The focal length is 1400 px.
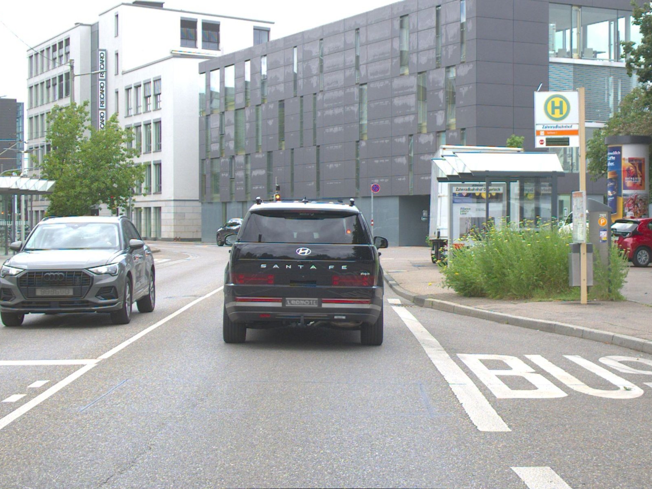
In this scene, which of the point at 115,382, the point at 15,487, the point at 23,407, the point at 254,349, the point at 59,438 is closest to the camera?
the point at 15,487

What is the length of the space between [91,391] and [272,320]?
356 cm

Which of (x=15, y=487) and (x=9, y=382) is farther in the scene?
(x=9, y=382)

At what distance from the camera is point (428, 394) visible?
39.5ft

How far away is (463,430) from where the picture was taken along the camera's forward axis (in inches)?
395

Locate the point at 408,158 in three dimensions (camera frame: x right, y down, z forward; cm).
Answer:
(447, -463, 7584)

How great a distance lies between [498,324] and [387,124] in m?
57.9

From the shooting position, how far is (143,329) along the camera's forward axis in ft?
61.7

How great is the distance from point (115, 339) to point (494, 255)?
400 inches

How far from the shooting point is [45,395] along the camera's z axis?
11.9m

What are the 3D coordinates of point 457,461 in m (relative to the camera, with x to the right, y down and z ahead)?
(0.82, 1.35, 8.72)

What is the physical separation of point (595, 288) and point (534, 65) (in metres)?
48.1

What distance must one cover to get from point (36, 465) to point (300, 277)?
6.95 meters

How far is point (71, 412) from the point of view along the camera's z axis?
35.4 feet

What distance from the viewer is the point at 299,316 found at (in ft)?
50.0

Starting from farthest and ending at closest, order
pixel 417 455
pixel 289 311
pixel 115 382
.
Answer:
pixel 289 311 > pixel 115 382 > pixel 417 455

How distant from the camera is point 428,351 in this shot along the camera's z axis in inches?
631

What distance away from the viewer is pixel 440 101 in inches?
2854

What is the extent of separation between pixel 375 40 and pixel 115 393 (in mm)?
68700

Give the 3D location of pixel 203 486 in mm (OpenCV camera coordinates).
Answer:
(-686, 1344, 7817)

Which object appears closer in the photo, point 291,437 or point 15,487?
point 15,487

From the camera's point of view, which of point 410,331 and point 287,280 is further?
point 410,331

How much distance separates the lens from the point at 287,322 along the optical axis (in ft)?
49.8
